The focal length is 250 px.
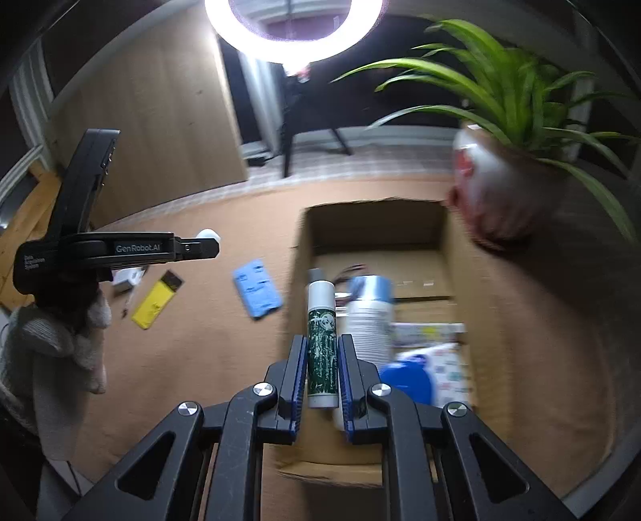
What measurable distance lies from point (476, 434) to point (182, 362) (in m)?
0.289

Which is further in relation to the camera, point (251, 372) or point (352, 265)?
point (352, 265)

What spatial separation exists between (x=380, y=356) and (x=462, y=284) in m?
0.114

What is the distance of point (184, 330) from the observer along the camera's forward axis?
269 mm

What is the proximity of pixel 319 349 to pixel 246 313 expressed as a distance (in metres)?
0.181

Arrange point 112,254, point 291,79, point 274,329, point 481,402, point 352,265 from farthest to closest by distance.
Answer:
1. point 291,79
2. point 352,265
3. point 274,329
4. point 481,402
5. point 112,254

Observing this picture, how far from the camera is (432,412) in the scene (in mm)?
67

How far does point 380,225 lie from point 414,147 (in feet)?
1.042

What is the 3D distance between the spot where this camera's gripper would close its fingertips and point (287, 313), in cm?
6.9

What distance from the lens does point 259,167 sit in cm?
48.2

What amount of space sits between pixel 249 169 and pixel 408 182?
33.2 centimetres

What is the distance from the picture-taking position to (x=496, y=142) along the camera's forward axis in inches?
6.68

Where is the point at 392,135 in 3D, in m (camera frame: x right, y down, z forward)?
(0.164, -0.325, 0.483)

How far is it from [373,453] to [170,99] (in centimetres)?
61.4

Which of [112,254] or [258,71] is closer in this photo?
[112,254]

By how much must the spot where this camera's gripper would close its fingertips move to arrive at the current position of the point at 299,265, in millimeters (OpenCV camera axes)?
(-21, -47, 104)

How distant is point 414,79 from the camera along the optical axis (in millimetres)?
211

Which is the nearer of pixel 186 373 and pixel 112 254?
pixel 112 254

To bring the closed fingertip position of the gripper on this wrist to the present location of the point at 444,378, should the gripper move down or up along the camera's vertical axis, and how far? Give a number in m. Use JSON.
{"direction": "down", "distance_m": 0.044}

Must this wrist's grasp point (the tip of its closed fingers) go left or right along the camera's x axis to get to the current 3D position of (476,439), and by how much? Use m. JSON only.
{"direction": "right", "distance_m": 0.044}

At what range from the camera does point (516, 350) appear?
19.4 centimetres

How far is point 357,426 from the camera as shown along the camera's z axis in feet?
0.212

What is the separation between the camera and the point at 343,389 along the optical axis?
0.083m

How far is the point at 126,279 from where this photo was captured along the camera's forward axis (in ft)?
1.025

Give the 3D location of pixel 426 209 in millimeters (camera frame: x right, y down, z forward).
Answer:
(119, -76, 253)

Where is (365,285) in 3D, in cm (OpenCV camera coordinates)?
(4.3, 0.8, 23.1)

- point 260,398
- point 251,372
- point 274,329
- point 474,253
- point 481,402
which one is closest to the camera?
point 260,398
